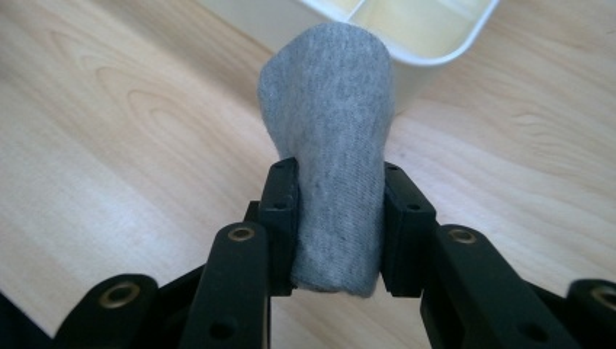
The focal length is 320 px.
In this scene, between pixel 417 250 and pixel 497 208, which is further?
pixel 497 208

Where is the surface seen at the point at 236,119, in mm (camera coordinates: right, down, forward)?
(-47, -37, 210)

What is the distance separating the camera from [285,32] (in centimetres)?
17.8

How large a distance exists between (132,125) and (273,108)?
5.93 inches

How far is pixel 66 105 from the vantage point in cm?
21.1

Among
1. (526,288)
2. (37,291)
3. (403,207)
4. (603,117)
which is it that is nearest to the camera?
(526,288)

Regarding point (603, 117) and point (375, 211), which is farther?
point (603, 117)

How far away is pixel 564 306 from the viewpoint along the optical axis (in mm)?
60

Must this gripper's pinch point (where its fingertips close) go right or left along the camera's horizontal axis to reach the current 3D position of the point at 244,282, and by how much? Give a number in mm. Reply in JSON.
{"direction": "left", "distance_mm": 20}

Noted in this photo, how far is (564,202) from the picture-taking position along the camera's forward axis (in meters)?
0.201

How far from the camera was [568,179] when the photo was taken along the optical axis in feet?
0.671

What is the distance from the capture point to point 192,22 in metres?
0.225

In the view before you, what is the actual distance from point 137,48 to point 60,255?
0.144 m

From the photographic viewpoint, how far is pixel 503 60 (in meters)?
0.223

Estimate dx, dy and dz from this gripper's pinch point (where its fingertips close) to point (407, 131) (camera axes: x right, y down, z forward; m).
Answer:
(0.058, -0.037, 0.097)

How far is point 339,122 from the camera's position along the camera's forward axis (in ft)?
0.267

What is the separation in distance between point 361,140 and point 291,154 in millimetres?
25

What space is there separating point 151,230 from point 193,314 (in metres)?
0.164

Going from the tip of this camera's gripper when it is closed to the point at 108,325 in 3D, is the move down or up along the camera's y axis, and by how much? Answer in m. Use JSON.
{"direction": "down", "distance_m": 0.017}

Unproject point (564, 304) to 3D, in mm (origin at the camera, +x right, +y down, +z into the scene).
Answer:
(50, 25, 60)

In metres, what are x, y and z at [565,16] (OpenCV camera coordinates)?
(0.192, -0.118, 0.232)

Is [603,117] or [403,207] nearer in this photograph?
[403,207]

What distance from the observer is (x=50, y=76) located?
216 millimetres

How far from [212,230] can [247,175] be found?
0.132 ft

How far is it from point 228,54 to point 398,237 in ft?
0.625

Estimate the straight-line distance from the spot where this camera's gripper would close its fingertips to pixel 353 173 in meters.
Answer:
0.032

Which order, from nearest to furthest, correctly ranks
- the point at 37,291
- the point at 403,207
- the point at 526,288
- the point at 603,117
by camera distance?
the point at 526,288 → the point at 403,207 → the point at 37,291 → the point at 603,117
